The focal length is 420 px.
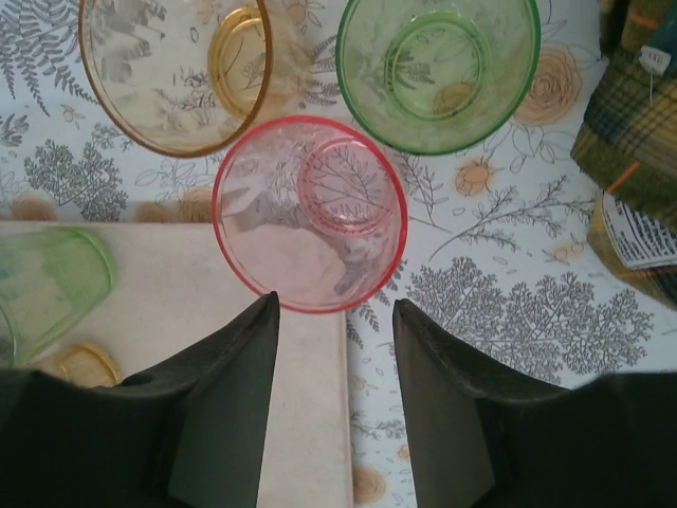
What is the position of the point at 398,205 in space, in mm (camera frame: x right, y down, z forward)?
(23, -18, 163)

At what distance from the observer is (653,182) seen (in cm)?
16.3

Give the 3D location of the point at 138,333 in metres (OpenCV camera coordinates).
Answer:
(-0.159, 0.064, 0.325)

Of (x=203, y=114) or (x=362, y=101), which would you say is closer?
(x=362, y=101)

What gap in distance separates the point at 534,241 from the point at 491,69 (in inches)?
3.87

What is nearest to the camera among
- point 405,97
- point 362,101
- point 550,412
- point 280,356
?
point 550,412

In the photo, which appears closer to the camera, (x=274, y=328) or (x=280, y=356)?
(x=274, y=328)

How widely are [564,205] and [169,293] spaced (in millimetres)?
267

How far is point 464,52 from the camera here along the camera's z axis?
21.7 cm

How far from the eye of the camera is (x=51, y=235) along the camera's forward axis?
281 millimetres

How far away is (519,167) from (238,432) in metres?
0.202

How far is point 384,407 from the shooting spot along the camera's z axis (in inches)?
11.75

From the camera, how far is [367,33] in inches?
7.13

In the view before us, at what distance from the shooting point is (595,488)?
0.038 meters

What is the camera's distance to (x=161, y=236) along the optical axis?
0.957 ft

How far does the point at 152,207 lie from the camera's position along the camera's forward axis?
0.290 meters

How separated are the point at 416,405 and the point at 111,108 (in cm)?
16.6
